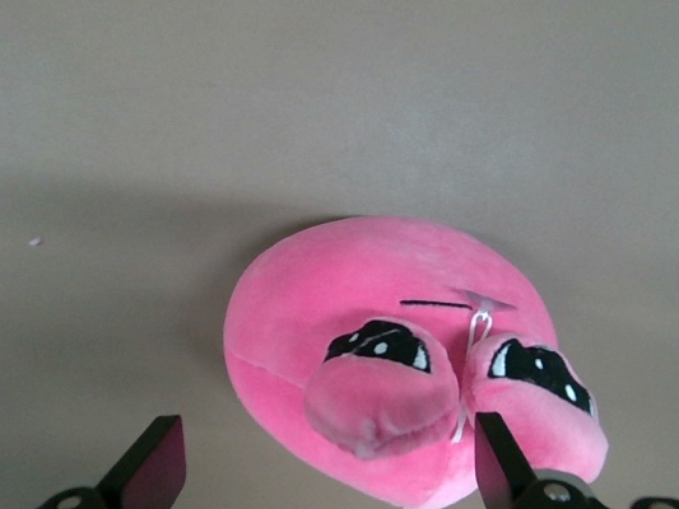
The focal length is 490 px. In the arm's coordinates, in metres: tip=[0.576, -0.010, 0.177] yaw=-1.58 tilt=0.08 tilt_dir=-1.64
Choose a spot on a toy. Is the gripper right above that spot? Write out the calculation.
Toy: at (377, 330)
Spot straight below the gripper: (329, 423)
Gap right in the picture ≈ 0.020 m
Gap up in the picture ≈ 0.022 m
Picture right, in the arm's axes = (cos(yaw), sin(yaw)) = (cos(-1.58), sin(-1.58)) = (-0.009, -1.000)
Picture up, in the arm's axes = (-sin(yaw), cos(yaw)) = (1.000, -0.009)
Move = gap right * picture right + gap up * picture up = 0.020 * (-0.009, -1.000) + 0.022 * (1.000, -0.009) = (0.022, -0.020) m
Goal = tip + move = (0.576, -0.010) + (0.022, -0.020) = (0.598, -0.030) m
Distance to move = sqrt(0.022^2 + (-0.020)^2) = 0.030 m
Lined up (within 0.02 m)? 0.030 >= 0.02, so no
